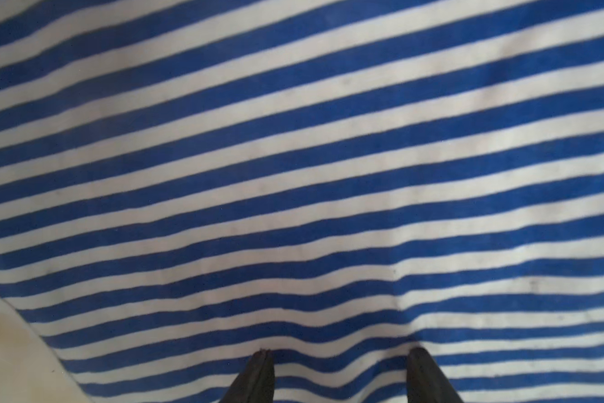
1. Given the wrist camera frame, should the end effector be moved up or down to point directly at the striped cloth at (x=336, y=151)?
up
